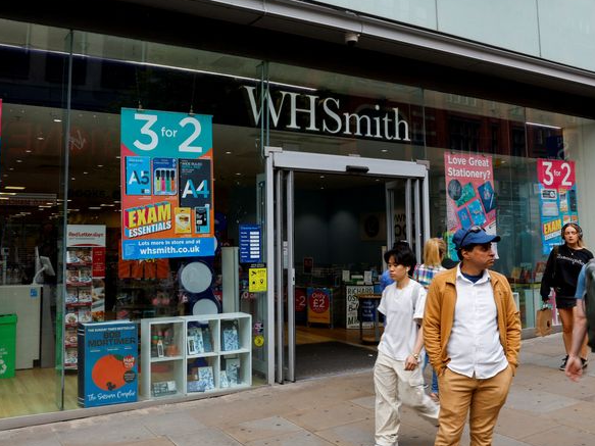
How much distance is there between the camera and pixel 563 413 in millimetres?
5396

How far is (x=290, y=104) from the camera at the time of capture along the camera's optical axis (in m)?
7.07

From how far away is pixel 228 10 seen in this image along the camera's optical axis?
20.1 ft

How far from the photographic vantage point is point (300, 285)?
12903 mm

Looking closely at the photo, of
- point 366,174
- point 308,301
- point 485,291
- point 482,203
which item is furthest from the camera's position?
point 308,301

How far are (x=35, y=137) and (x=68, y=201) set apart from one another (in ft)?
2.47

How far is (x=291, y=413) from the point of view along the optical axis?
5.44 meters

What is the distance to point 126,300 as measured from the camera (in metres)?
6.21

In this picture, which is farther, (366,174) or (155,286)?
(366,174)

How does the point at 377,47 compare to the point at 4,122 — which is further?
the point at 377,47

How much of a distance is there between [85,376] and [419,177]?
5192mm

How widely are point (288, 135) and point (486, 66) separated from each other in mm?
3612

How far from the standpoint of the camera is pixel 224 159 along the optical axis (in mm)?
6535

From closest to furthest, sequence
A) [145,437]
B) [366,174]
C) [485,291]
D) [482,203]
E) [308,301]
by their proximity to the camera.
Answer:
[485,291] < [145,437] < [366,174] < [482,203] < [308,301]

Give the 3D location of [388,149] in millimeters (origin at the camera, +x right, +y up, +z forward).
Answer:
(1294, 1051, 7848)

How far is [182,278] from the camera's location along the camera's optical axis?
6.25 meters

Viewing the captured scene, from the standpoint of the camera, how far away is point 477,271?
3.34 meters

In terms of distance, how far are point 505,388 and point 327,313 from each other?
820 centimetres

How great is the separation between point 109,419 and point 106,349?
711mm

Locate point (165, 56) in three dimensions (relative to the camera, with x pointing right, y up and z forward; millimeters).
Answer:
(-1534, 1935, 6264)

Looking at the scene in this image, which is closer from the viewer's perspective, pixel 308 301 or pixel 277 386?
pixel 277 386

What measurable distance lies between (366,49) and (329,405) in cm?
481

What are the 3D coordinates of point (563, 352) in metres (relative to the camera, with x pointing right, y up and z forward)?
(3.99, -1.95, 8.33)
